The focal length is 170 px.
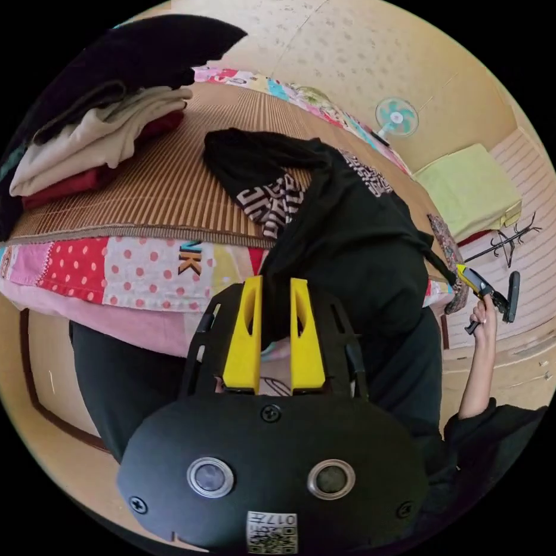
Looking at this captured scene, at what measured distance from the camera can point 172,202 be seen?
0.464ft

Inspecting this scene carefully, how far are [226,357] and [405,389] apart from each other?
0.360 m

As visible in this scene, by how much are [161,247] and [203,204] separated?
0.061 metres

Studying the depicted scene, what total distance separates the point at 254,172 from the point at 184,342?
210 millimetres

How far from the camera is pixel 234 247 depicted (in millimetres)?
157

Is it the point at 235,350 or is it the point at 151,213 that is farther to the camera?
the point at 151,213

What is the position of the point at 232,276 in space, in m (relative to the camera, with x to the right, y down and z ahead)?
(-0.042, -0.001, 0.155)

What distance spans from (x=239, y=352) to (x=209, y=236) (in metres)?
0.113

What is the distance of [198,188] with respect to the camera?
0.527 ft

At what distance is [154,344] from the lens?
4.79 inches

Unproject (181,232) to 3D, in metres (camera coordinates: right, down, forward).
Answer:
(-0.087, -0.042, 0.135)

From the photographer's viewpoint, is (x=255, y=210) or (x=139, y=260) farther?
(x=255, y=210)

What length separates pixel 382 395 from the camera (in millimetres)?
248

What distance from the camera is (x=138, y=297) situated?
121mm

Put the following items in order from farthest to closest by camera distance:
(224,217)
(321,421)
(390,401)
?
(390,401) > (224,217) > (321,421)

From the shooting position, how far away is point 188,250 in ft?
0.455

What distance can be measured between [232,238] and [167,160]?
0.510 feet

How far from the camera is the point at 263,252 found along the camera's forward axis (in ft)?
0.549

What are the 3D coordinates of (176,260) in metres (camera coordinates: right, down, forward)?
(-0.091, -0.016, 0.134)

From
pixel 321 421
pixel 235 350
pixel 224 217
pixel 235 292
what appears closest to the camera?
pixel 321 421

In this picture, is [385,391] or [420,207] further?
[420,207]

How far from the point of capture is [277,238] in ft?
0.571

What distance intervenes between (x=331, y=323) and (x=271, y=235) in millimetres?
115
